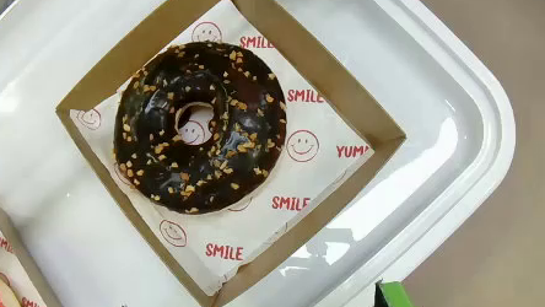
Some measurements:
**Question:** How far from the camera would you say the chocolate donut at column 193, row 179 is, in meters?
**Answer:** 0.211 m

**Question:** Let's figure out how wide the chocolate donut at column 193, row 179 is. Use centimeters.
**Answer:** 8.8 cm

